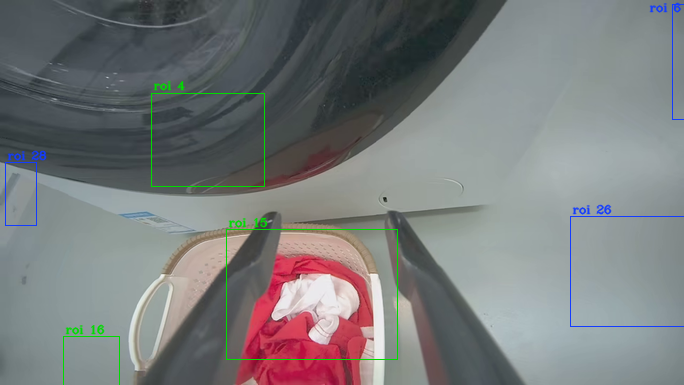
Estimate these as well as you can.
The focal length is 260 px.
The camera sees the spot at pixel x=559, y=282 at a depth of 346 mm.
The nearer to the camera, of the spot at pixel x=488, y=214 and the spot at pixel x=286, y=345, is the spot at pixel x=286, y=345.
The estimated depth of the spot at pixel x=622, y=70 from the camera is 436 mm.
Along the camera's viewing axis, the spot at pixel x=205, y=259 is 359 mm out.
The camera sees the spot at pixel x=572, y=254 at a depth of 354 mm.
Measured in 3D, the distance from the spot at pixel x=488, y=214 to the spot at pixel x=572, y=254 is 118 mm.
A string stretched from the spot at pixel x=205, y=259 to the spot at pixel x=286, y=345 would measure 160 mm.
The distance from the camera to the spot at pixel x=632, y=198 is 356 mm.
